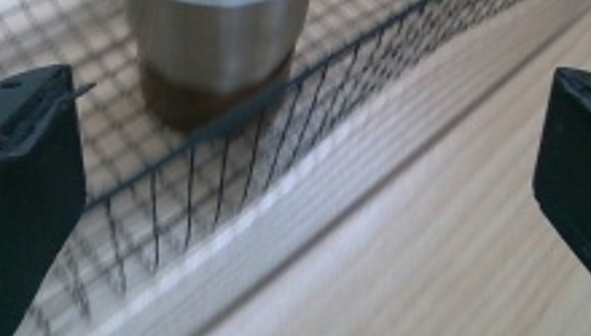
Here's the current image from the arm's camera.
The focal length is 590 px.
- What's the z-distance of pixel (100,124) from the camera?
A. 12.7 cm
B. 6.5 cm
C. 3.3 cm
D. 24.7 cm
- D
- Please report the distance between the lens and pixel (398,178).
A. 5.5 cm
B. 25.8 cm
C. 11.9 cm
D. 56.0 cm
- B
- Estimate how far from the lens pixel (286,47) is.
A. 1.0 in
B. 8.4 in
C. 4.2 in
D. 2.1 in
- B
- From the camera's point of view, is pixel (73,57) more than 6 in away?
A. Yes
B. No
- A
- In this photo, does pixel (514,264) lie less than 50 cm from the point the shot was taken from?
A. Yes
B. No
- A
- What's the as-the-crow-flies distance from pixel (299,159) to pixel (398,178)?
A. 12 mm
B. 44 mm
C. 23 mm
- B
